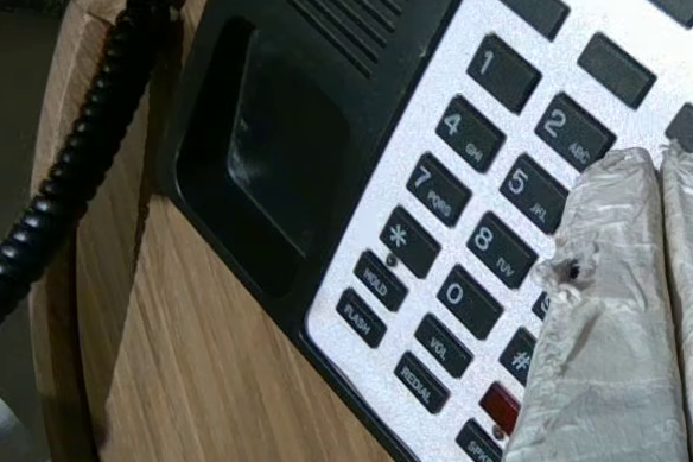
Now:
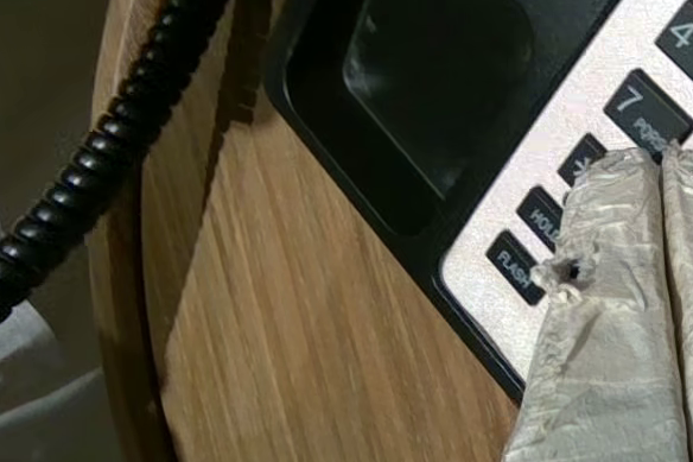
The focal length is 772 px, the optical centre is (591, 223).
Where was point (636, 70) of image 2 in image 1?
[426, 153]
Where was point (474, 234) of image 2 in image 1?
[327, 292]
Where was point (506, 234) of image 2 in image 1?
[349, 291]
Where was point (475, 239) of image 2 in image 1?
[328, 296]
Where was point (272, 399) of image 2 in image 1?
[195, 454]
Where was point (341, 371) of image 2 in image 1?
[251, 422]
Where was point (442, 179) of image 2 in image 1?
[302, 246]
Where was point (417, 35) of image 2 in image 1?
[275, 132]
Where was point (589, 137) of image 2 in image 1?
[399, 208]
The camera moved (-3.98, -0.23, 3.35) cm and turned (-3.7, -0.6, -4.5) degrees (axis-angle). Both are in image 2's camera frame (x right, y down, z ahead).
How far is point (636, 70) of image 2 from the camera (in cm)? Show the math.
Match in image 1: (426, 153)
Lens distortion: small
With the camera's turn undone = (426, 153) rotated by (3.7, 0.6, 4.5) degrees = (441, 90)
Shift in x = 441 - 636 = -195 px
Pixels from centre = 441 - 591 = -150 px
Depth = (focal length * move right - pixels from centre * move ahead) / shift = (772 * (-3.98) - (-150) * 3.35) / (-195) = (-3072.56 - (-502.5)) / (-195) = -2570.06 / (-195) = 13.2 cm
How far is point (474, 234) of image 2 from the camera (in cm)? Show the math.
Match in image 1: (327, 292)
Lens distortion: small
With the camera's turn undone = (327, 292) rotated by (3.7, 0.6, 4.5) degrees = (334, 221)
Shift in x = 334 - 474 = -140 px
Pixels from centre = 334 - 591 = -257 px
Depth = (focal length * move right - pixels from centre * move ahead) / shift = (772 * (-3.98) - (-257) * 3.35) / (-140) = (-3072.56 - (-860.95)) / (-140) = -2211.61 / (-140) = 15.8 cm
